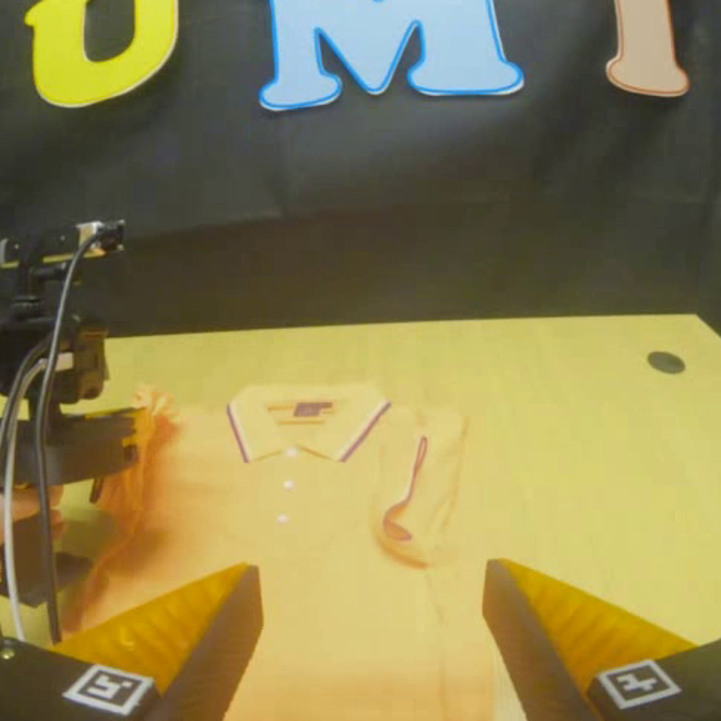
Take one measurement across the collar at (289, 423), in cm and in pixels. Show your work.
Physical span ~ 15.5 cm
Edges: (230, 424), (375, 422)
Span in the image = sqrt((375 - 230)**2 + (424 - 422)**2) = 145 px
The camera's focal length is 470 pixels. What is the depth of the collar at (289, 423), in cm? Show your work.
Depth = focal length * physical span / span in the image = 470 * 15.5 / 145 = 50.2 cm
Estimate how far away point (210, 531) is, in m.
0.356
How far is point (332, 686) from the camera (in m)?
0.236
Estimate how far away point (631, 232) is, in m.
0.587
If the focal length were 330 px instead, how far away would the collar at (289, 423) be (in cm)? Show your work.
Depth = focal length * physical span / span in the image = 330 * 15.5 / 145 = 35.3 cm
